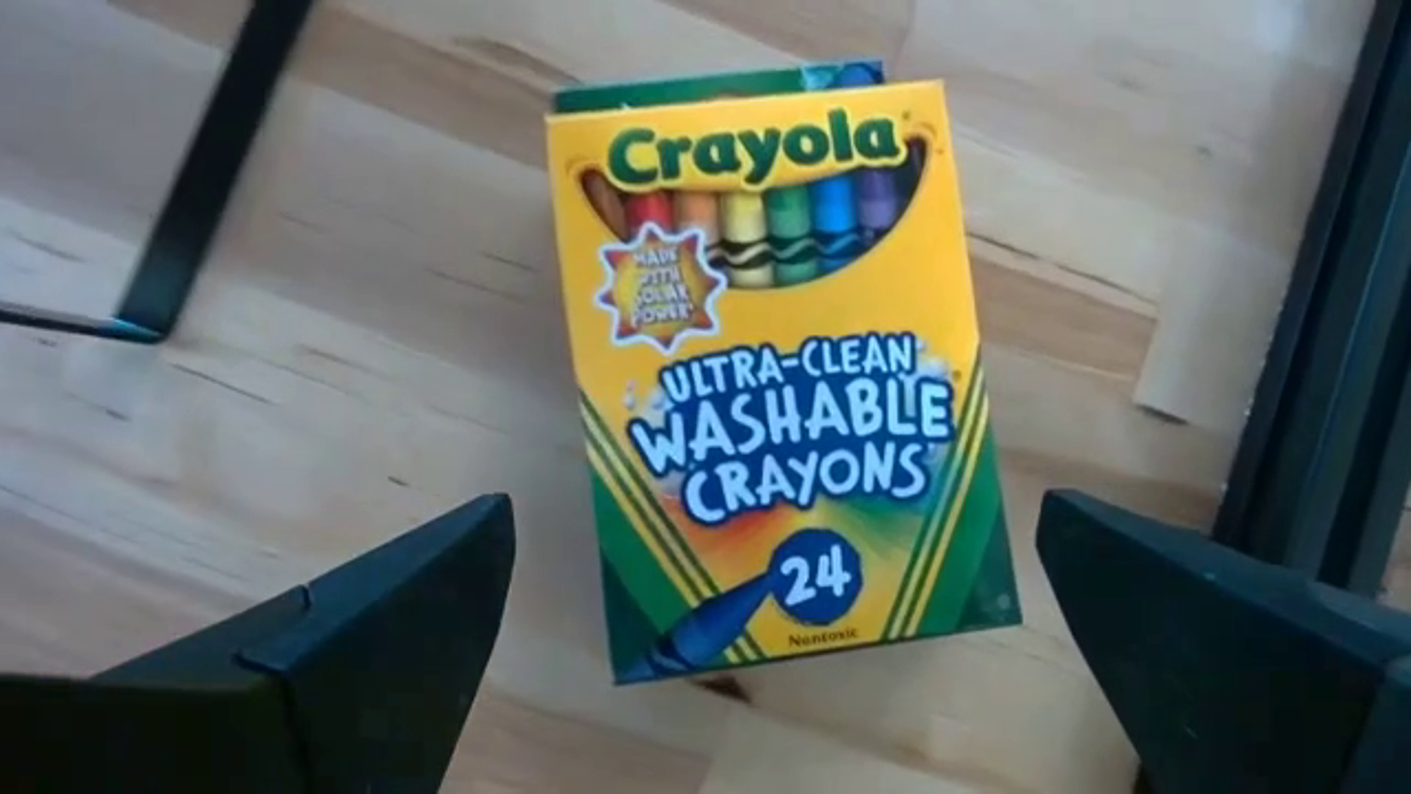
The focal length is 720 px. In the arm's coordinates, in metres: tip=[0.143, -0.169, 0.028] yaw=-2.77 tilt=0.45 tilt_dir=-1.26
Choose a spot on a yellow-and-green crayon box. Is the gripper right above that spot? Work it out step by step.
Yellow-and-green crayon box: pixel (770, 378)
Spot straight below the gripper: (778, 517)
Offset right in the picture ≈ 0.000 m
Offset up in the picture ≈ 0.024 m
Picture right, in the arm's axes = (cos(yaw), sin(yaw)) = (cos(-2.77), sin(-2.77)) = (-0.932, -0.363)
Picture up, in the arm's axes = (-sin(yaw), cos(yaw)) = (0.363, -0.932)
Move = offset right × picture right + offset up × picture up = 0.000 × (-0.932, -0.363) + 0.024 × (0.363, -0.932) = (0.009, -0.022) m
Target = tip + move = (0.143, -0.169) + (0.009, -0.022) = (0.152, -0.191) m
Length of the move = √(0.009² + (-0.022)²) = 0.024 m
Lined up (within 0.02 m)? 0.024 ≥ 0.02, so no
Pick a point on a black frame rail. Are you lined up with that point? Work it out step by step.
Black frame rail: pixel (1323, 287)
Spot straight below the gripper: (778, 517)
Offset right in the picture ≈ 0.125 m
Offset up in the picture ≈ 0.048 m
Picture right, in the arm's axes = (cos(yaw), sin(yaw)) = (cos(-2.77), sin(-2.77)) = (-0.932, -0.363)
Picture up, in the arm's axes = (-sin(yaw), cos(yaw)) = (0.363, -0.932)
Move = offset right × picture right + offset up × picture up = 0.125 × (-0.932, -0.363) + 0.048 × (0.363, -0.932) = (-0.099, -0.090) m
Target = tip + move = (0.143, -0.169) + (-0.099, -0.090) = (0.044, -0.259) m
Length of the move = √((-0.099)² + (-0.090)²) = 0.134 m
Lined up (within 0.02 m)? 0.134 ≥ 0.02, so no
